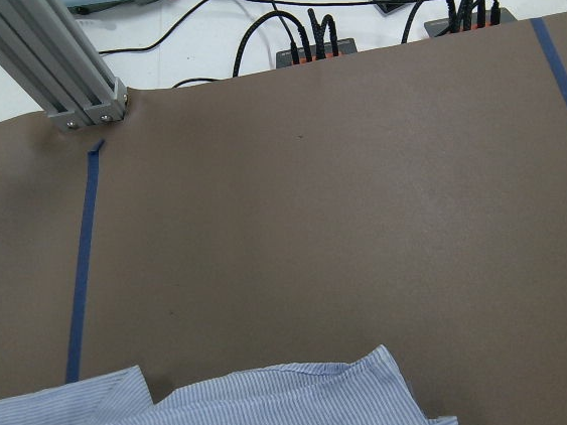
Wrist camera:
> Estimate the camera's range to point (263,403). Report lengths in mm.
300 mm
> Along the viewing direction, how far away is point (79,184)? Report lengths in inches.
16.2 in
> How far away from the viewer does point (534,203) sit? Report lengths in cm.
33.1 cm
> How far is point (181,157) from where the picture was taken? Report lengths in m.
0.404 m
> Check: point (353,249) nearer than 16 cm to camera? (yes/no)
no
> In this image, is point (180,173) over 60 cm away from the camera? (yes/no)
no
